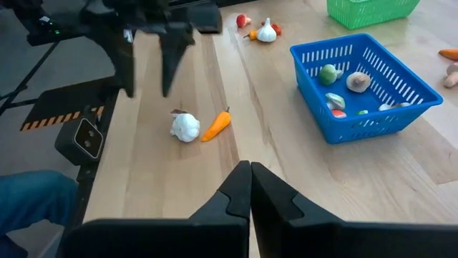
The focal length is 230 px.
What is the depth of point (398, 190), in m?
0.232
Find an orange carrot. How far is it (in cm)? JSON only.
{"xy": [446, 53], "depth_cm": 35.5}
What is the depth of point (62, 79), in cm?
202.9
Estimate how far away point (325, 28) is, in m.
0.463
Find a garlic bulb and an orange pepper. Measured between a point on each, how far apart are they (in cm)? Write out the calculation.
Garlic bulb: at (266, 36), depth ≈ 43.8 cm
Orange pepper: at (222, 122), depth ≈ 31.3 cm
Gap across the image ≈ 18.4 cm
Depth gap = 43.8 - 31.3 = 12.5 cm
Total distance = √(gap across the image² + depth gap²) = √(18.4² + 12.5²) = 22.2 cm
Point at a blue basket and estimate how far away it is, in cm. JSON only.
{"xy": [353, 52], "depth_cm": 33.8}
